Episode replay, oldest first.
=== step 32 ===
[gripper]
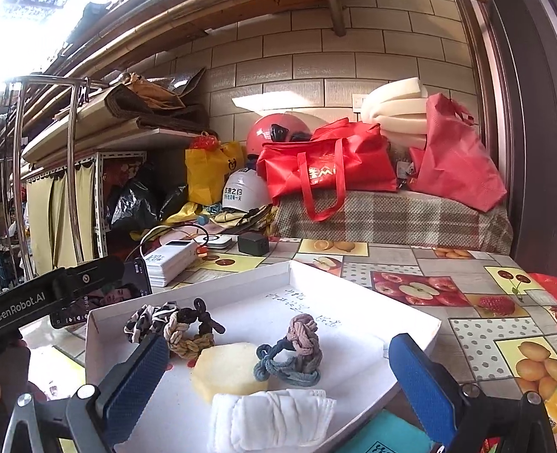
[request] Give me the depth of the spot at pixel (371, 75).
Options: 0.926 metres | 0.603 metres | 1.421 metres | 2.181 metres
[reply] 0.926 metres
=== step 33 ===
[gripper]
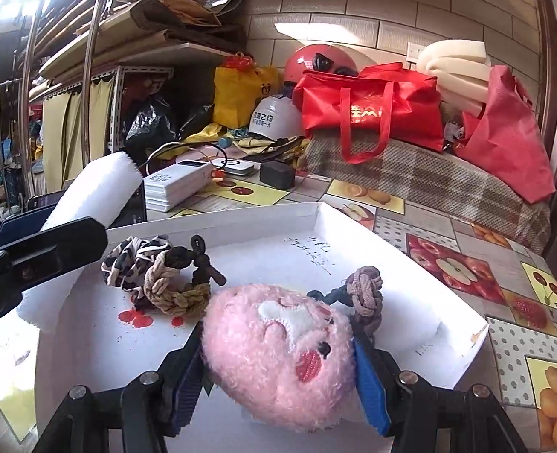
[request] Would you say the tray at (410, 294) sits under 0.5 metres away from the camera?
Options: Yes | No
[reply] Yes
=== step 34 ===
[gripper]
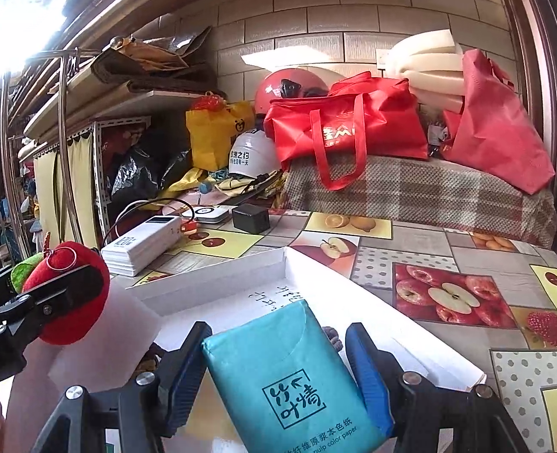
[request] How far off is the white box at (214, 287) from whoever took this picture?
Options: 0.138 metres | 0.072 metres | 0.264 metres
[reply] 0.264 metres
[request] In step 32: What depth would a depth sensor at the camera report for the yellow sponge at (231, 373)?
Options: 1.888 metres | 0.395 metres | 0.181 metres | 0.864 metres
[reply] 0.181 metres
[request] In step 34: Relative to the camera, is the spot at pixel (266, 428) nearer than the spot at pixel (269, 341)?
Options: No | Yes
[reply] Yes
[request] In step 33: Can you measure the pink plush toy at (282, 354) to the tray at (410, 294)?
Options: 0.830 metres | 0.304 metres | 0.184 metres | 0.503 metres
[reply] 0.184 metres
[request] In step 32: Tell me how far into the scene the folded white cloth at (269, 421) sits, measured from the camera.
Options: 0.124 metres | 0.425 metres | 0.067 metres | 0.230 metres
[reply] 0.124 metres
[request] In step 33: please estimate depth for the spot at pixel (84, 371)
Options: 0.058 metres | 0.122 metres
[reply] 0.122 metres
